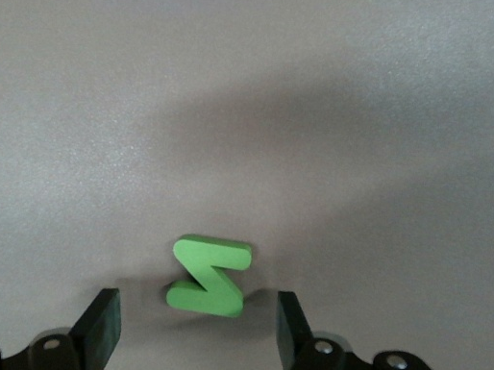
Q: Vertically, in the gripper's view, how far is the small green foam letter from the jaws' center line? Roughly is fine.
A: 14 millimetres up
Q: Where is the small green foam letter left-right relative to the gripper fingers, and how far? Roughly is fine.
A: 9 millimetres to the right
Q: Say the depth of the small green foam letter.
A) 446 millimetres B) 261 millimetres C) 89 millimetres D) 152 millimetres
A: D
